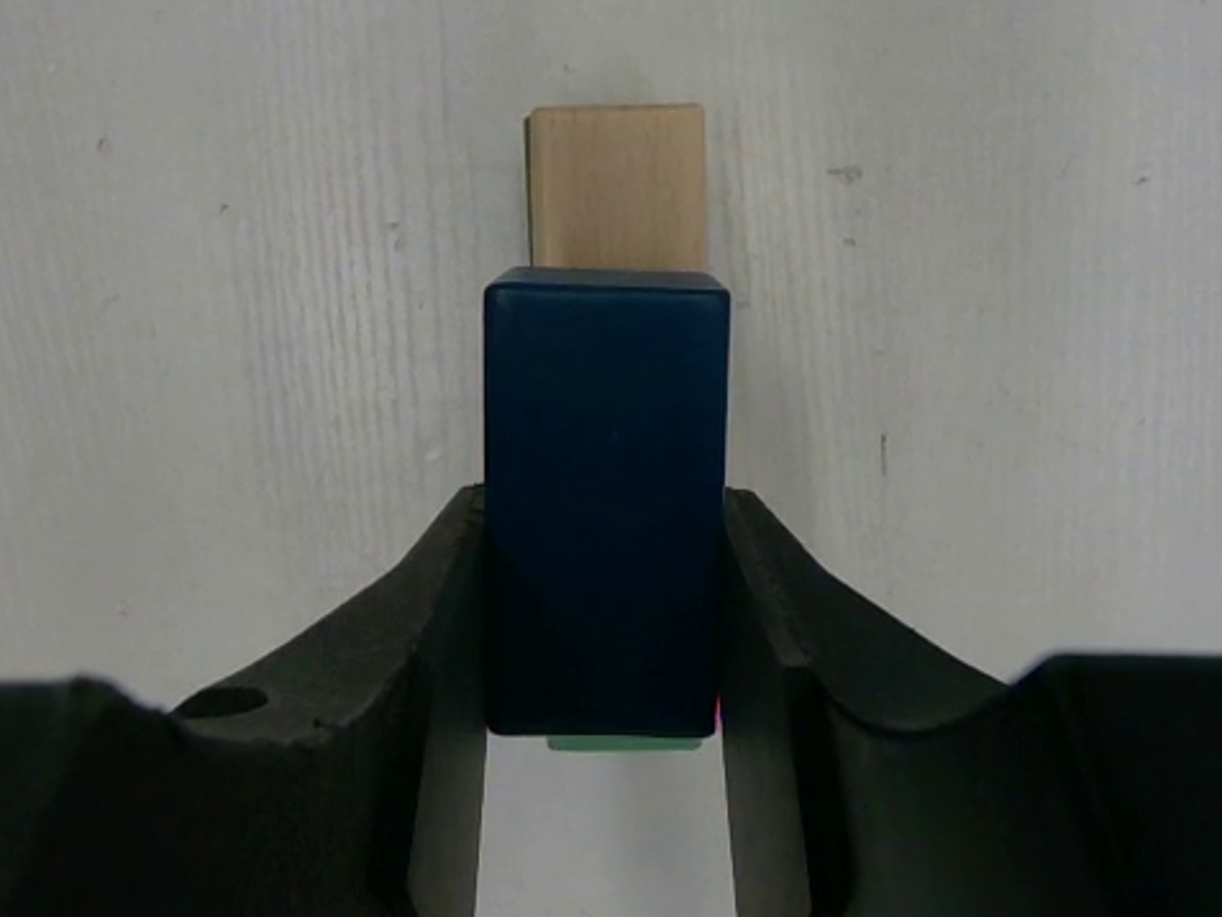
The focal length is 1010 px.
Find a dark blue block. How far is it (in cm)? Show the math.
Position in the image: (605, 362)
Endpoints: (487, 501), (720, 505)
Size in the image = √((720 − 487)² + (505 − 501)²) = 233 px
Physical size ≈ 2.9 cm
Depth = focal length × physical size ÷ size in the image = 1010 × 2.9 ÷ 233 = 12.6 cm
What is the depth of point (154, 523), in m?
0.221
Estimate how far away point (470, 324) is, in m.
0.215
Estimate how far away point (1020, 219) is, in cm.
21.4
